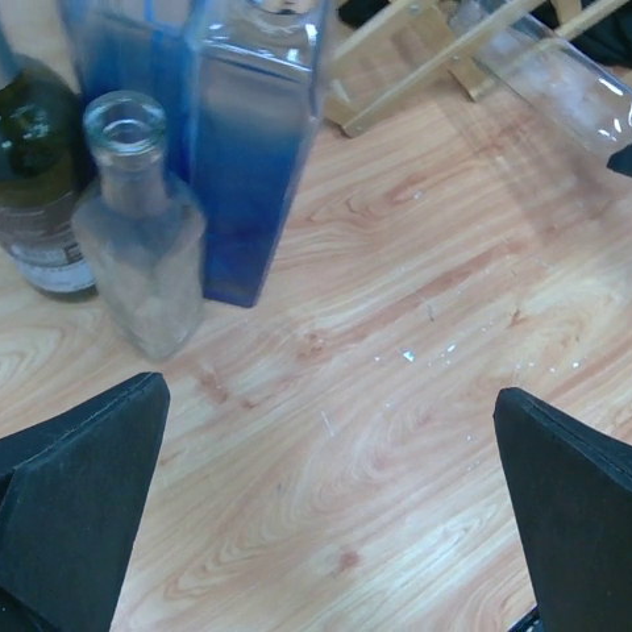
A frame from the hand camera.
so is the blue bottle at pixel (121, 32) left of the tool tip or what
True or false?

True.

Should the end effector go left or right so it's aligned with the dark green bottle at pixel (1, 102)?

Left.

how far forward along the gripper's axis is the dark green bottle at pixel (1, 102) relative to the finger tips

15.2 cm.

